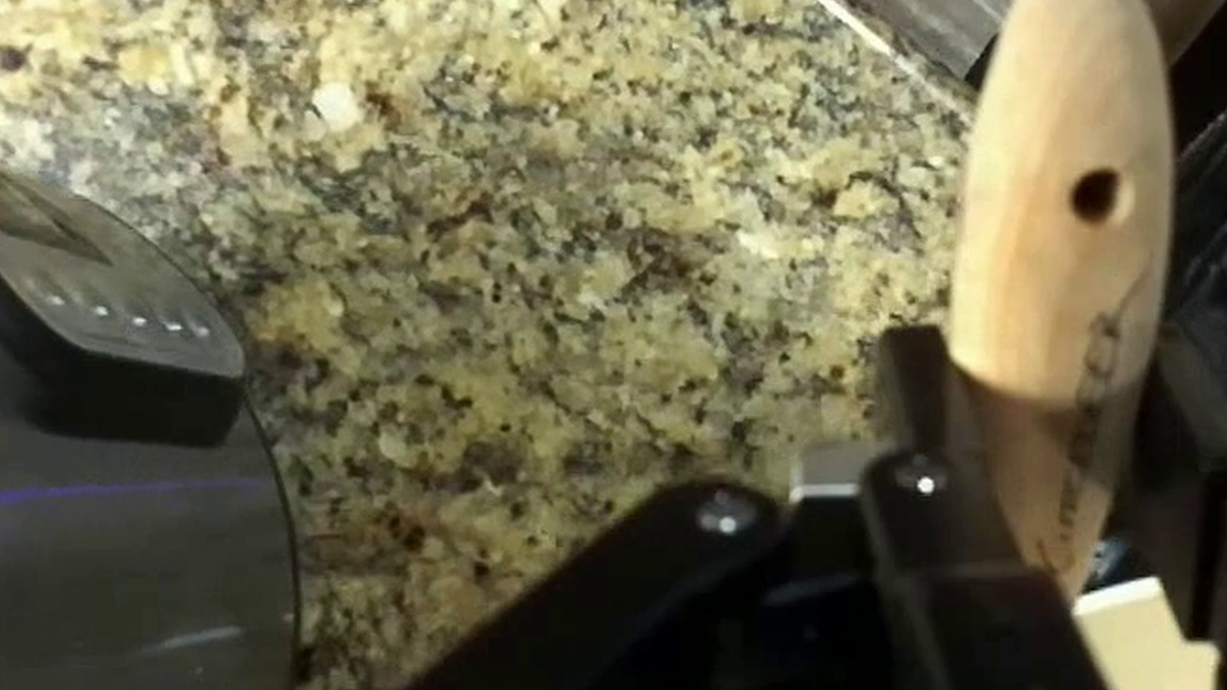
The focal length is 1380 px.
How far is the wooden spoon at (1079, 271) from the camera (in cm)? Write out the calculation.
Physical span ~ 2.3 cm
Opposite edges: (954, 256), (1165, 282)
Span in the image = sqrt((1165 - 954)**2 + (282 - 256)**2) = 213 px
Depth = focal length * physical span / span in the image = 1380 * 2.3 / 213 = 14.9 cm
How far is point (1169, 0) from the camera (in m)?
1.31
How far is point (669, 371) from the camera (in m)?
0.41
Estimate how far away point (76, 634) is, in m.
0.26
